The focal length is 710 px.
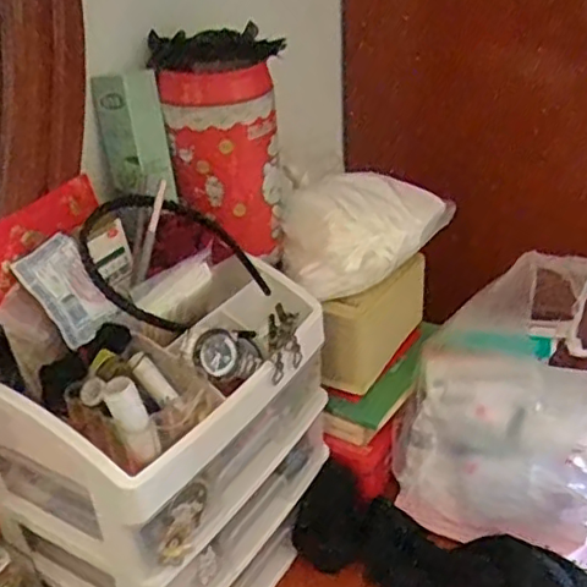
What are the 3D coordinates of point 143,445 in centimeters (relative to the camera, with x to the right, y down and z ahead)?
(-9.3, 9.5, 44.8)

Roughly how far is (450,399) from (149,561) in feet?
1.020

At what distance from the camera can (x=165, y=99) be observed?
0.589 m

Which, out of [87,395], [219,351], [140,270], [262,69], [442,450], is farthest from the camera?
[442,450]

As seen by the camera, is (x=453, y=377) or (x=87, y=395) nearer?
(x=87, y=395)

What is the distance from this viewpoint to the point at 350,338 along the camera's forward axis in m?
0.629

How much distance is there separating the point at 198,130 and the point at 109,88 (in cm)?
7.4

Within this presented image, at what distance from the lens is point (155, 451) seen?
1.488 feet

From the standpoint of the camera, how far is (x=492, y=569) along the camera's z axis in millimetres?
602

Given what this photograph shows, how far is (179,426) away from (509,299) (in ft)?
1.070

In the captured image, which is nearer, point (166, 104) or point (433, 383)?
point (166, 104)

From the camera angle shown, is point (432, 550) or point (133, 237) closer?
point (133, 237)

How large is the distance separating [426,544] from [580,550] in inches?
5.30

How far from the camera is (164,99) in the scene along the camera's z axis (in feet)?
1.934

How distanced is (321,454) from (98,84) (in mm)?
371

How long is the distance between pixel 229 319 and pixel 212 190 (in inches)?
5.21

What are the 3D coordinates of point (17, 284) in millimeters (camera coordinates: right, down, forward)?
(-190, -6, 503)

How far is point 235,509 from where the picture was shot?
54.7 cm

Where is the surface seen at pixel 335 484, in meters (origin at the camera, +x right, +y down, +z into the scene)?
(0.040, 0.181, 0.666)

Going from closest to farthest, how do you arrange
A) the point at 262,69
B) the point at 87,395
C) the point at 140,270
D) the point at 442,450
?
1. the point at 87,395
2. the point at 140,270
3. the point at 262,69
4. the point at 442,450

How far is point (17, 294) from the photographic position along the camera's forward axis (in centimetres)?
49.8

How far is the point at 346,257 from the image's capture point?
2.027ft

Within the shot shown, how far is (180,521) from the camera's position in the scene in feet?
1.575
